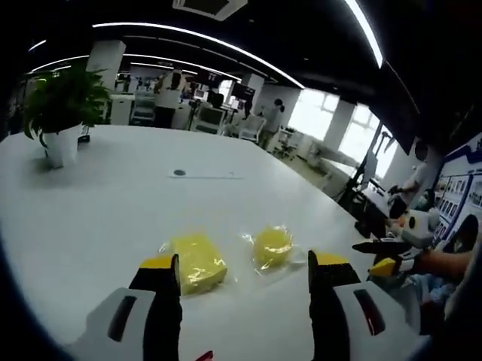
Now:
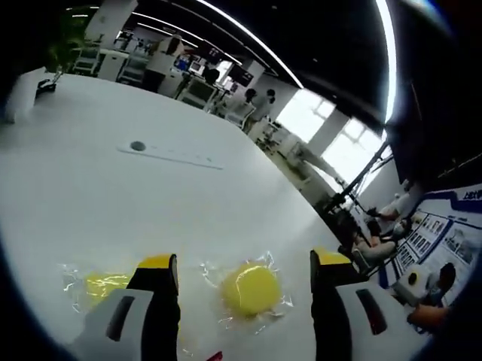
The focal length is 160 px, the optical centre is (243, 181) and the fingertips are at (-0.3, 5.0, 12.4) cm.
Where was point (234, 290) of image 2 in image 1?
[262, 247]
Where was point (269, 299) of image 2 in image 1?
[287, 252]
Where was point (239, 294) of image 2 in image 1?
[265, 247]
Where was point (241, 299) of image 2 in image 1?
[268, 253]
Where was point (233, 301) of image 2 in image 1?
[263, 254]
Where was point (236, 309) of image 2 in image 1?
[265, 260]
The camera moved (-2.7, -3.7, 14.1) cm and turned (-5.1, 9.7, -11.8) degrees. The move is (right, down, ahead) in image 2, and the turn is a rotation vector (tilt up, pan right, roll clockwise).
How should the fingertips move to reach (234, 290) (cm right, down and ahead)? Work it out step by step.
Match in image 1: (262, 247)
Lens distortion: too large to triangulate
Depth ≈ 16.4 cm
Right of the camera ≈ -1.1 cm
Down from the camera ≈ 13.6 cm
Offset = (right, down, depth) - fingertips = (-1.1, 13.6, 16.4) - (-0.3, 5.0, 12.4) = (-0.8, 8.6, 4.0) cm
Between the fingers? no
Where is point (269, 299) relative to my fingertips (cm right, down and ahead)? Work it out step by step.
Match in image 1: (287, 252)
Lens distortion: too large to triangulate
Depth ≈ 17.3 cm
Right of the camera ≈ 3.5 cm
Down from the camera ≈ 16.4 cm
Offset = (right, down, depth) - fingertips = (3.5, 16.4, 17.3) - (-0.3, 5.0, 12.4) = (3.8, 11.4, 4.9) cm
Between the fingers? no
